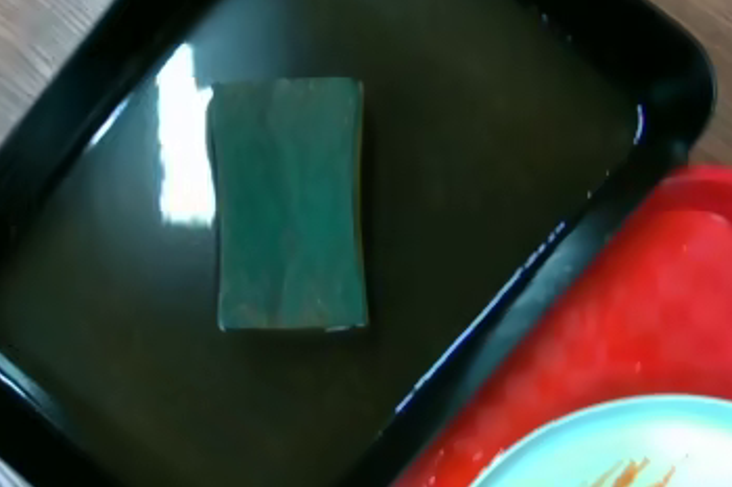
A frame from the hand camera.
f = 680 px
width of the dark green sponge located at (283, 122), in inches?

2.0

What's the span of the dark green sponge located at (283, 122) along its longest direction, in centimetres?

9.3

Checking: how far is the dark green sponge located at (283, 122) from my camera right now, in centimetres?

25.1

